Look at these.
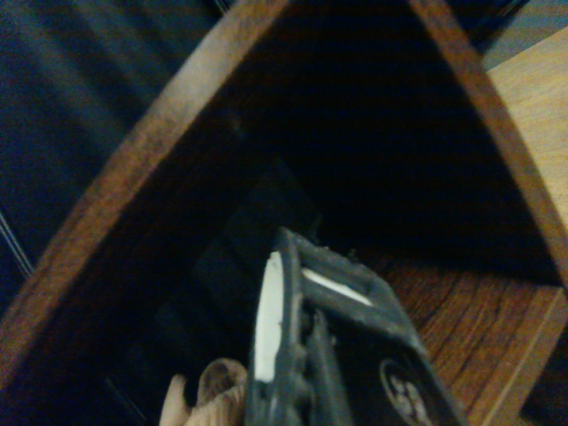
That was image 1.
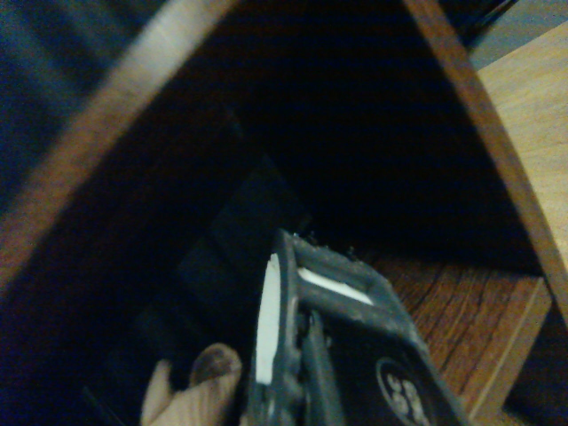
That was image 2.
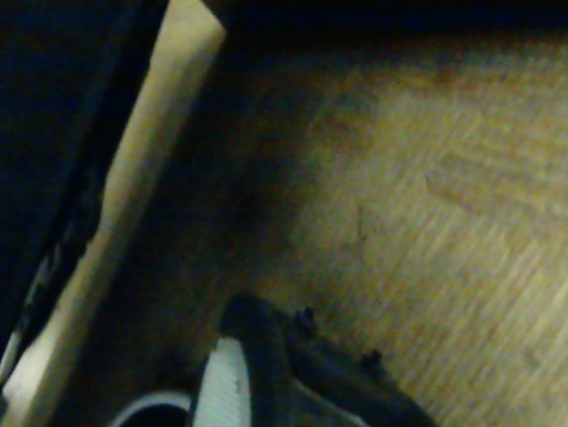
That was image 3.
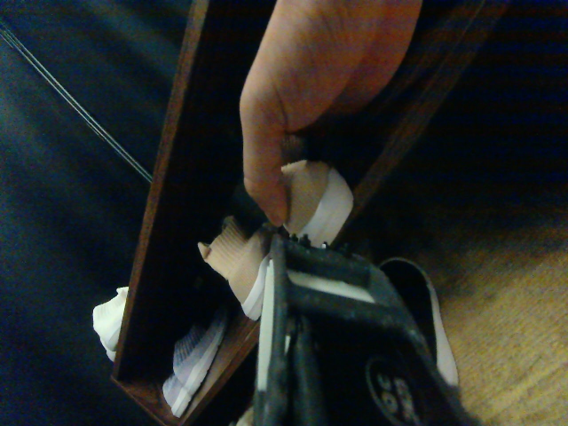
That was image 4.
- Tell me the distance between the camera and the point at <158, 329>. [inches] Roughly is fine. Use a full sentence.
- The distance between the lens and the point at <158, 329> is 14 in.
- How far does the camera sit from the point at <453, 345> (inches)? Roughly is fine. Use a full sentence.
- The point at <453, 345> sits 6 in from the camera.
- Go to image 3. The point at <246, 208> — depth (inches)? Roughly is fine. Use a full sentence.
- The photo places the point at <246, 208> at a depth of 6 in.
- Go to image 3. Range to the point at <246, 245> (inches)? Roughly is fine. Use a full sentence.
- From where the picture was taken, the point at <246, 245> is about 6 in away.
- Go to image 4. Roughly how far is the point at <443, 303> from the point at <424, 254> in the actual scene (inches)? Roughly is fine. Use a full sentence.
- Measured point to point, the point at <443, 303> and the point at <424, 254> are 2 in apart.
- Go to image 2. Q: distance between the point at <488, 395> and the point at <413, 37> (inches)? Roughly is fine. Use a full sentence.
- The point at <488, 395> and the point at <413, 37> sit about 5 in from each other.
